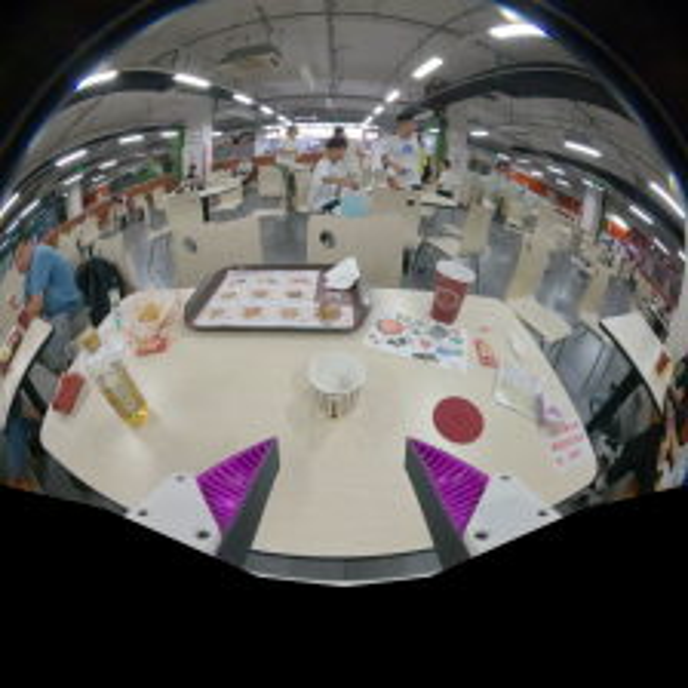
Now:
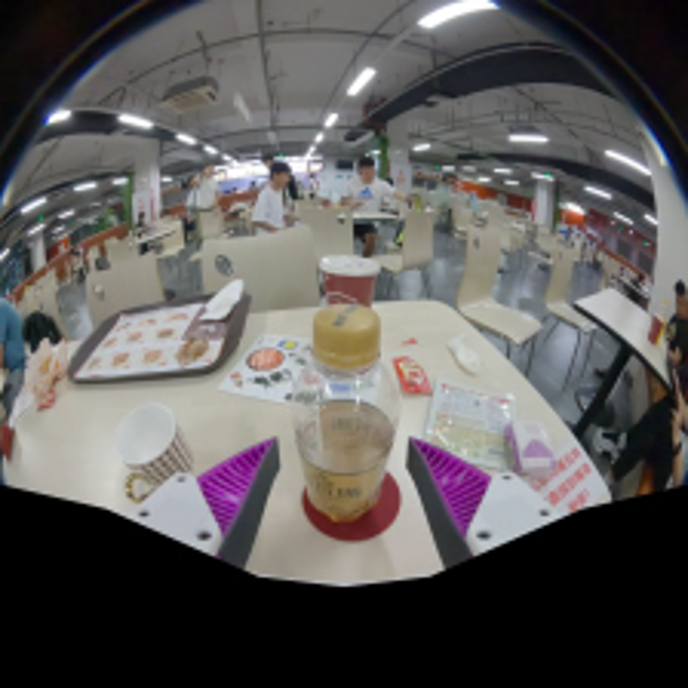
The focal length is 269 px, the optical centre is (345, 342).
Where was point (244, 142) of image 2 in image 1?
[300, 105]
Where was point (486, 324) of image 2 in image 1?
[528, 320]
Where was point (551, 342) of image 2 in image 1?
[577, 348]
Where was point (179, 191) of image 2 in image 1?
[229, 146]
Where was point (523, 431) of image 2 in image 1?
[548, 399]
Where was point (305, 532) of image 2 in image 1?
[437, 436]
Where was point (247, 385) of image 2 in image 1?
[382, 344]
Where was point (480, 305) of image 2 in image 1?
[524, 303]
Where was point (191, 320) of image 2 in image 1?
[316, 286]
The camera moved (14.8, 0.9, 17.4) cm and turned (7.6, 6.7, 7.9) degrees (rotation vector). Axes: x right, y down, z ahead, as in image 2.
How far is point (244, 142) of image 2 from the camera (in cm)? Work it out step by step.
In image 1: (300, 105)
Lens distortion: too large to triangulate
Depth ~ 542.8 cm
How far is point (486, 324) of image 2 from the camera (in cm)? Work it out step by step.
In image 1: (528, 320)
Lens distortion: too large to triangulate
Depth ~ 118.4 cm
